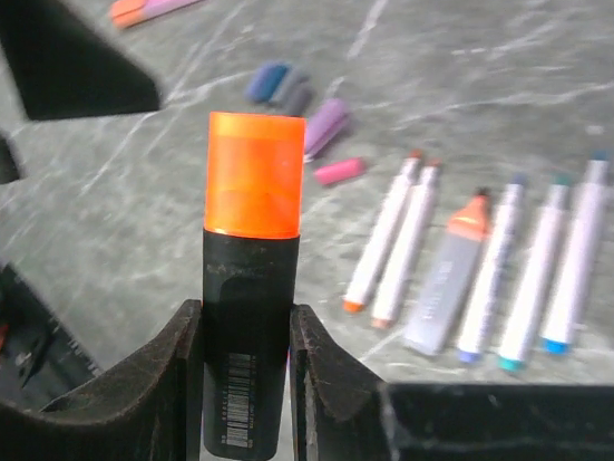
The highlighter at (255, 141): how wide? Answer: 2.5 cm
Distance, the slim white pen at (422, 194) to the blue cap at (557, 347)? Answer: 11.4 cm
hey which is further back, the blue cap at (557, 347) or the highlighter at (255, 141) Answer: the blue cap
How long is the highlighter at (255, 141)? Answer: 10.1 cm
